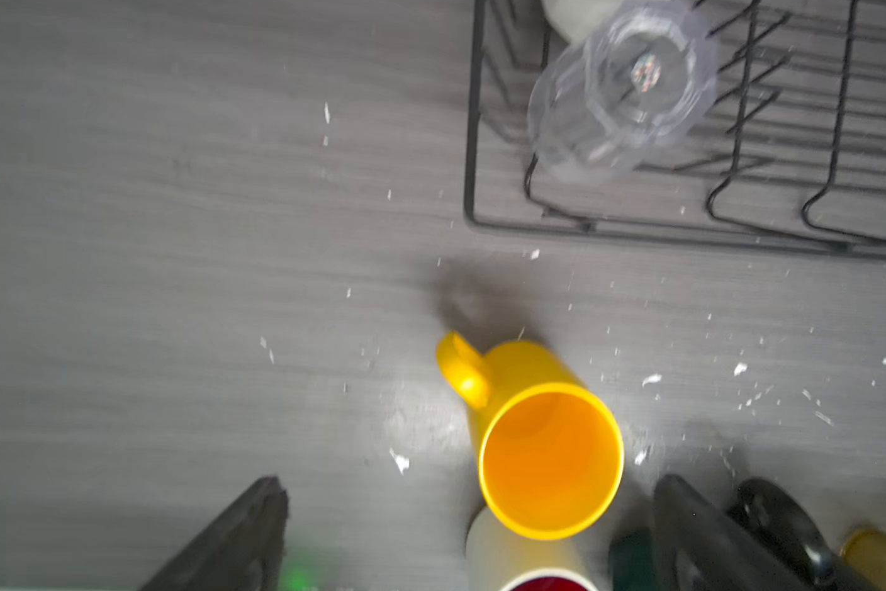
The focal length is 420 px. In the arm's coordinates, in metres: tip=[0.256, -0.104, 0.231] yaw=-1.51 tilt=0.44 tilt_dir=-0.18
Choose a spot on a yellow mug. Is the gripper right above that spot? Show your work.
Yellow mug: at (543, 427)
Going straight down, the gripper lands at: (427, 328)
Gap right in the image ≈ 0.081 m
Gap up in the image ≈ -0.065 m
Image right, in the arm's axes = (cos(yaw), sin(yaw)) = (cos(-1.51), sin(-1.51)) = (0.061, -0.998)
Image up, in the arm's axes = (-sin(yaw), cos(yaw)) = (0.998, 0.061)
Move = gap right · image right + gap up · image up = 0.081 · (0.061, -0.998) + (-0.065) · (0.998, 0.061) = (-0.060, -0.085) m
New position = tip + move = (0.256, -0.104) + (-0.060, -0.085) = (0.196, -0.189) m
Distance to move = √((-0.060)² + (-0.085)²) = 0.104 m
Lined up (within 0.02 m)? 0.104 ≥ 0.02, so no
